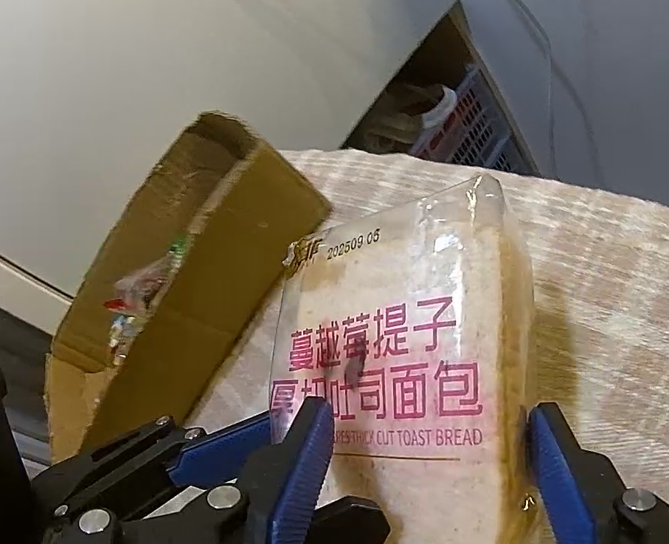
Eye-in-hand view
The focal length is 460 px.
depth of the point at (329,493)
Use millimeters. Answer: Approximately 118 mm.
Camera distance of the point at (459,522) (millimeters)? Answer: I'd estimate 90 mm.
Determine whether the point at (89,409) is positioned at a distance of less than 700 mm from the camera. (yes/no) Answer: Yes.
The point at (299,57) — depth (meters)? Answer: Roughly 0.485 m from the viewpoint.
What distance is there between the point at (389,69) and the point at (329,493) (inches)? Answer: That's roughly 22.0 in.
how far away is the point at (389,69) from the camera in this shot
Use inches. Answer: The depth is 22.1 in.
